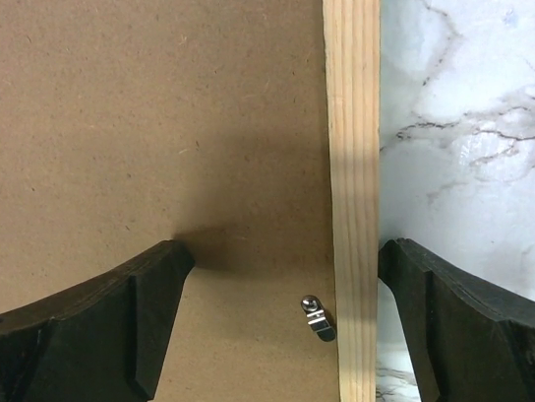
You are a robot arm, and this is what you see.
The left/right gap between the gripper fingers and the small metal clip measures 1.4 centimetres right.
The sideways correction needed to align the end effector with the marble is 6.6 centimetres right.
Looking through the camera, the marble is about 11.7 centimetres away.
The range from the camera to the small metal clip is 16.5 centimetres.
